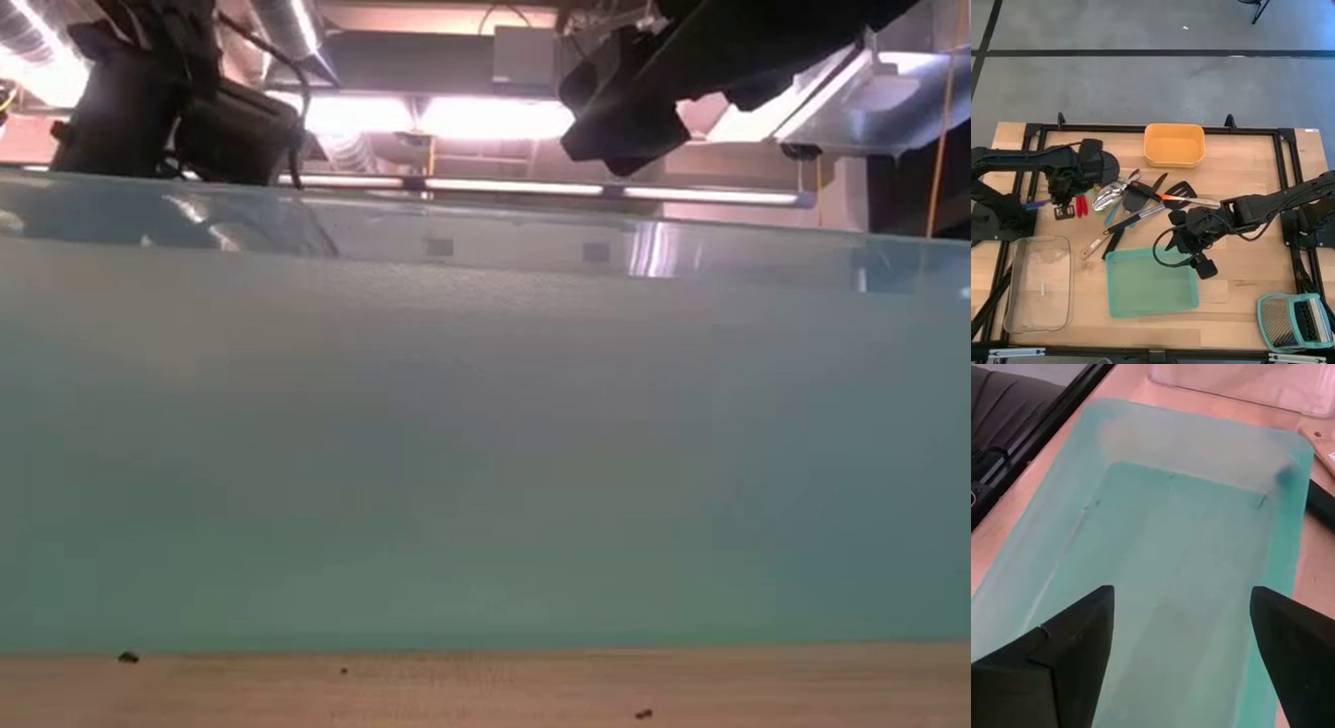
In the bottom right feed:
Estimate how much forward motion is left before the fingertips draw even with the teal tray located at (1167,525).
About 19.1 centimetres
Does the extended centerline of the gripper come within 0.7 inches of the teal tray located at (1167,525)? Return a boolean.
False
